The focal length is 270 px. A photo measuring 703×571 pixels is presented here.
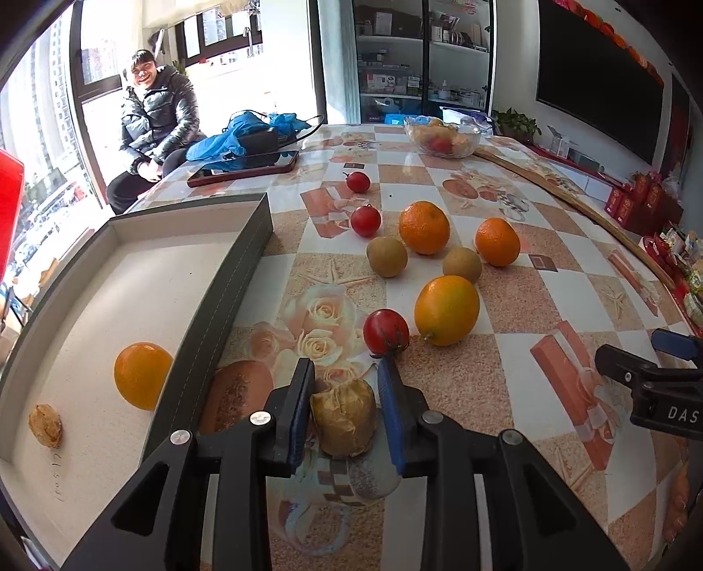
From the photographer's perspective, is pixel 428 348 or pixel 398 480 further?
pixel 428 348

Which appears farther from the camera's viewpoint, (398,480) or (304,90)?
(304,90)

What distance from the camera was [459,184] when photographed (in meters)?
0.274

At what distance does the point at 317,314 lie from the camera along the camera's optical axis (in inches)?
6.00

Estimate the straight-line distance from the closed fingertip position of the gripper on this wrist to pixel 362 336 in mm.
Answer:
21

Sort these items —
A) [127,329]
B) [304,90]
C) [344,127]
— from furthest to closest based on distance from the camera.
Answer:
[304,90], [344,127], [127,329]

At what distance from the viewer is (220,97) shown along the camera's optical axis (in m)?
1.089

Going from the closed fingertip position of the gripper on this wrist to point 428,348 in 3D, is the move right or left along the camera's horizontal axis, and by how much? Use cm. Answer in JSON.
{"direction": "right", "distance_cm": 4.3}

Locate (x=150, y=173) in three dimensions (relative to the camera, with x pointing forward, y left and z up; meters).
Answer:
(0.938, 0.927, 0.607)

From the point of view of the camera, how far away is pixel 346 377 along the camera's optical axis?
4.93 inches

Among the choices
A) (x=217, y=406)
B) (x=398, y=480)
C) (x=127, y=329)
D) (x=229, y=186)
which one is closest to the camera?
(x=398, y=480)

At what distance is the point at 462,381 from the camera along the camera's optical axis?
4.75 inches

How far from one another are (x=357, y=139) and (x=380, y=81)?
1477 millimetres

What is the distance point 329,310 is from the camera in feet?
0.505

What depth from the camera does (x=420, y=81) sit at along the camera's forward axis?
127.7cm

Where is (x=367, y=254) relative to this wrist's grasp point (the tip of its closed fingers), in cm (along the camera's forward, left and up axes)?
(3.4, -1.4, 6.3)

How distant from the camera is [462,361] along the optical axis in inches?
5.04

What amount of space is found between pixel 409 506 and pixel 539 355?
0.110m

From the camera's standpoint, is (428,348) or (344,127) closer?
(428,348)

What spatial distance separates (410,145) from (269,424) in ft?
1.478

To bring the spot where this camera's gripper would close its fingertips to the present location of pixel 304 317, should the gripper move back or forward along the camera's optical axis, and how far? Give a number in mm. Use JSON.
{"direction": "forward", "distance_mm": 21}

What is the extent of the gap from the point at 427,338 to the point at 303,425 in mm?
72

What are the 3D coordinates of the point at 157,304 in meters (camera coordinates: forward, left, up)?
(0.160, 0.134, -0.003)

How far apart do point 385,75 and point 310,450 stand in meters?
1.944

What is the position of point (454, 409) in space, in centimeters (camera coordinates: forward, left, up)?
(11.1, -5.1, -5.1)

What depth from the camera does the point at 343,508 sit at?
0.084 m

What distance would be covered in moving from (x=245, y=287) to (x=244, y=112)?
1.219 feet
